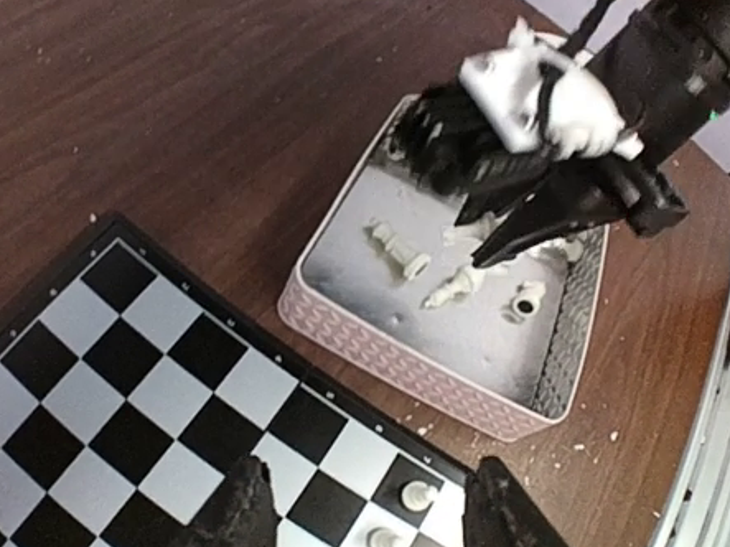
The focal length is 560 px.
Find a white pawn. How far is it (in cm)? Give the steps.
Location: (409, 257)
Edges: (373, 223), (421, 271)
Size in pixels = √((421 − 373)² + (271 − 223)²) = 68 px
True size ≈ 4.2 cm
Depth = focal length × true size / size in pixels = 560 × 4.2 / 68 = 34.6 cm
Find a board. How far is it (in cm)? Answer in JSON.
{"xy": [91, 430], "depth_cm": 22.8}
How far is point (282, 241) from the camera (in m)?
0.338
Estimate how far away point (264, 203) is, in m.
0.348
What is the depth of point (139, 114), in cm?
35.5
